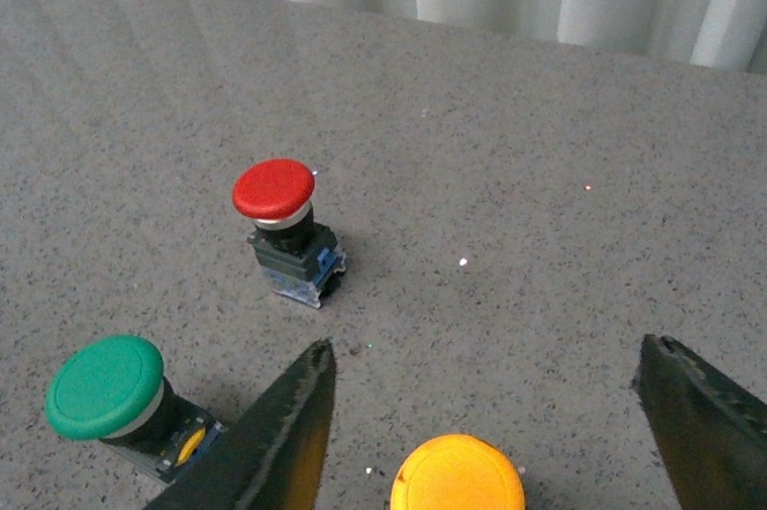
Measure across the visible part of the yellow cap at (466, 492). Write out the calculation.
Physical size ≈ 3.8 cm
Edge pixels: (390, 492), (524, 492)
Size in pixels = 524 − 390 = 134 px
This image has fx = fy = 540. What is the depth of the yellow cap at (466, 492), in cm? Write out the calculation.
Depth = focal length × physical size ÷ size in pixels = 540 × 3.8 ÷ 134 = 15.3 cm
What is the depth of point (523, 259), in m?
0.30
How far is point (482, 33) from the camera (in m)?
0.49
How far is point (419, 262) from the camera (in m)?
0.31
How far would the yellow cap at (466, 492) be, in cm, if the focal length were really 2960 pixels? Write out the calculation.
Depth = focal length × physical size ÷ size in pixels = 2960 × 3.8 ÷ 134 = 83.9 cm
